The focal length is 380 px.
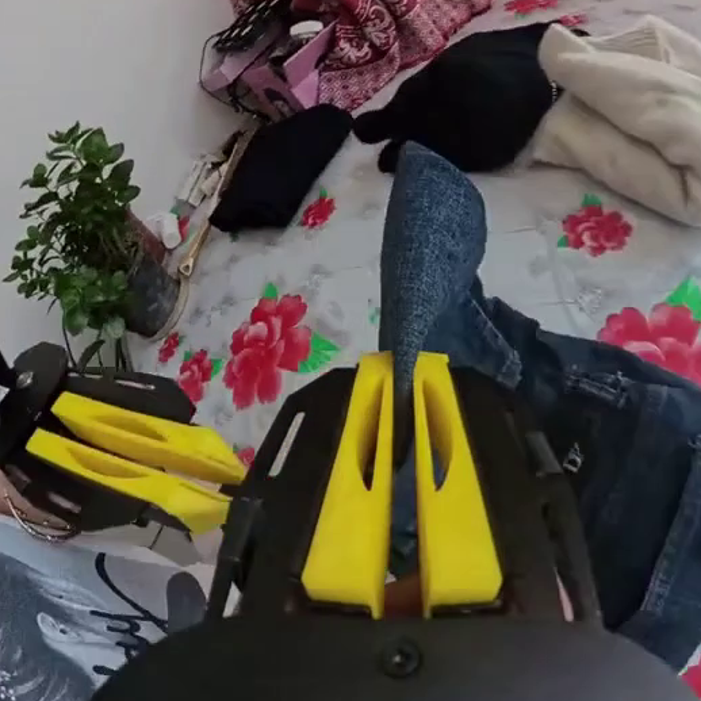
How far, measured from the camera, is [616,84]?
266 mm

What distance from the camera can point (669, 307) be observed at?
27.6cm

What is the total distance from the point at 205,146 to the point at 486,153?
958 mm

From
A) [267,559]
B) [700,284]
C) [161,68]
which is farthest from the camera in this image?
[161,68]

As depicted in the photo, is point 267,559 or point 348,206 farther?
point 348,206

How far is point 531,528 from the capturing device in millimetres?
62

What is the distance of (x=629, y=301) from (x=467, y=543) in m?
0.356

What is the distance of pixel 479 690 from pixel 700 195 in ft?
1.353

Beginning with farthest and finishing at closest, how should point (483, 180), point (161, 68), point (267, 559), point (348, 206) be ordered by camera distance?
1. point (161, 68)
2. point (348, 206)
3. point (483, 180)
4. point (267, 559)

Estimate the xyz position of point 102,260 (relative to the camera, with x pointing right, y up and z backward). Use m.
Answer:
(-0.505, 0.183, -0.669)

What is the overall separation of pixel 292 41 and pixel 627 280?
829 mm

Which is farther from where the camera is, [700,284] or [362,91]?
[362,91]

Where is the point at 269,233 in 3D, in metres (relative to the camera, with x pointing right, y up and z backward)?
(-0.162, 0.233, -0.730)

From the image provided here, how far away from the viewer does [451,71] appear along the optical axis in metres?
0.396

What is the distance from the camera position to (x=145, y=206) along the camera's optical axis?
1.070 meters

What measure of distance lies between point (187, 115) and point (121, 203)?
0.558 metres

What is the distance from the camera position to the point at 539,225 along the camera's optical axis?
0.397 m

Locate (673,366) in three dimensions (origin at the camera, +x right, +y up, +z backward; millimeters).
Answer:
(284, -11, -258)

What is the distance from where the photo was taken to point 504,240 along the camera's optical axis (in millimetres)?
417

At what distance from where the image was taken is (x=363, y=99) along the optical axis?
78.8cm

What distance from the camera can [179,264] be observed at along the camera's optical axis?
2.868ft

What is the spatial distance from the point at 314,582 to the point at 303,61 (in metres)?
0.935

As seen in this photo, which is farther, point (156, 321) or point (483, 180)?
point (156, 321)
